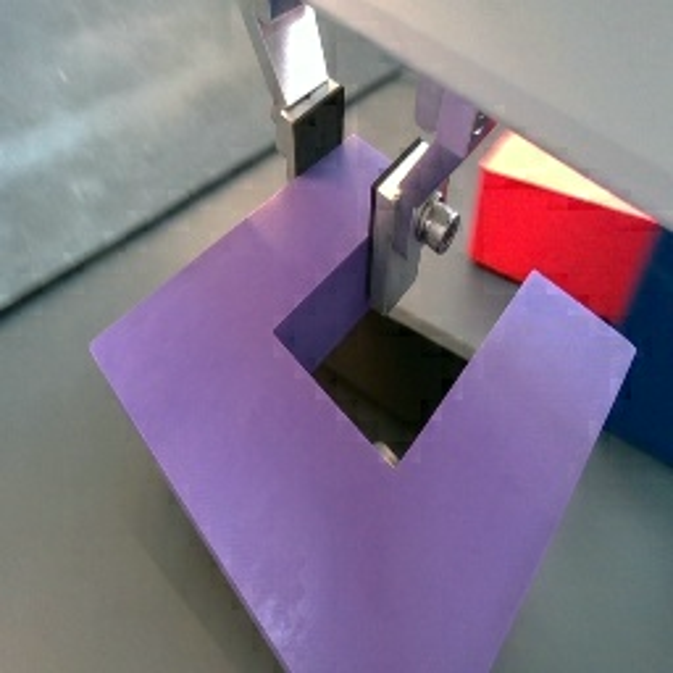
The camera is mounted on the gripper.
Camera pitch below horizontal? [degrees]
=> approximately 40°
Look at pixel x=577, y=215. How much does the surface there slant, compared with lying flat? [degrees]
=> approximately 90°
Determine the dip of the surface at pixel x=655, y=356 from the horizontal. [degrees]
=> approximately 90°
